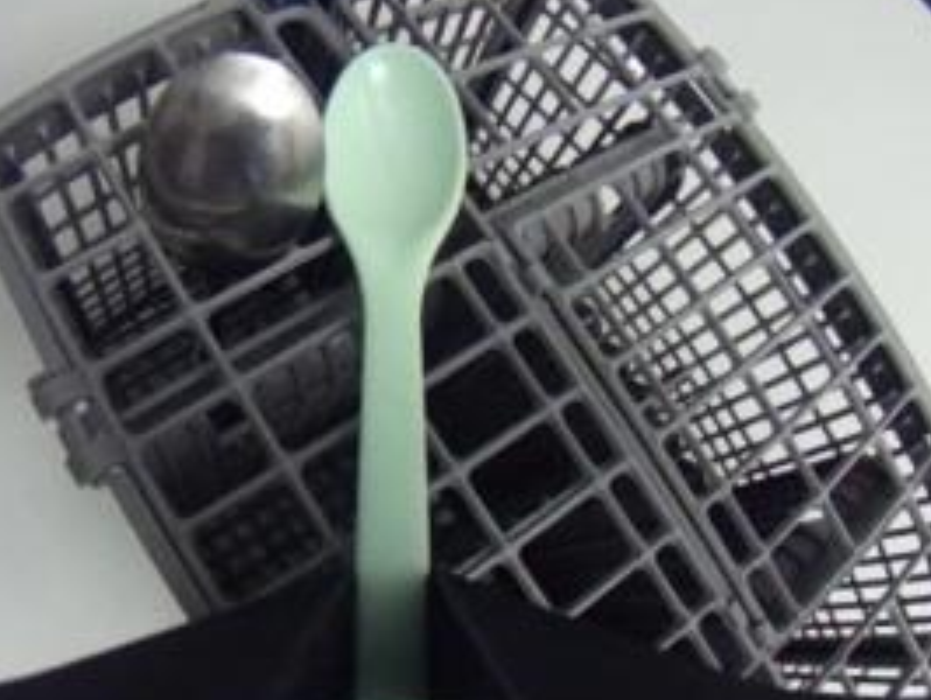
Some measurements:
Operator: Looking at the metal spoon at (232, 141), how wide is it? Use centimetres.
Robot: 2.6 centimetres
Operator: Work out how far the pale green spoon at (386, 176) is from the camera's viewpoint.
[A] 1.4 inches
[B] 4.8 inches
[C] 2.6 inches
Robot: B
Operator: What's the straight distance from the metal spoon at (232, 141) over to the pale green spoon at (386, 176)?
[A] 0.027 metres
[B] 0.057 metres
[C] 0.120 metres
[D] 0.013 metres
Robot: A
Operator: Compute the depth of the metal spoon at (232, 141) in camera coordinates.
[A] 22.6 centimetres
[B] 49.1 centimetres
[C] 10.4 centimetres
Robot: C
